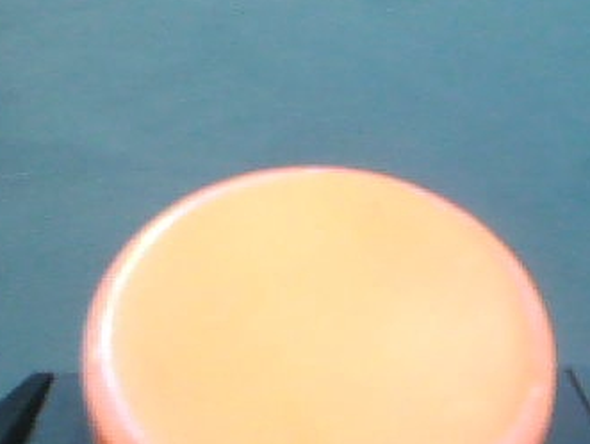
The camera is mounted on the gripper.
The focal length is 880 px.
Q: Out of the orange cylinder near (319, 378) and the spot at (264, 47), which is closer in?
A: The orange cylinder near (319, 378).
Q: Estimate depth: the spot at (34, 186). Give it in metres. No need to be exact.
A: Maybe 0.57 m.
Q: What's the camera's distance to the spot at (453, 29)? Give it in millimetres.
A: Depth: 729 mm.
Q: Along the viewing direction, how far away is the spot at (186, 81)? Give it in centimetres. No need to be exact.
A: I'd say 66 cm.
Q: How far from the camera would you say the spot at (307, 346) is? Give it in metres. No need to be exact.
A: The depth is 0.09 m.
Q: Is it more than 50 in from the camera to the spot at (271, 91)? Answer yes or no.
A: No.
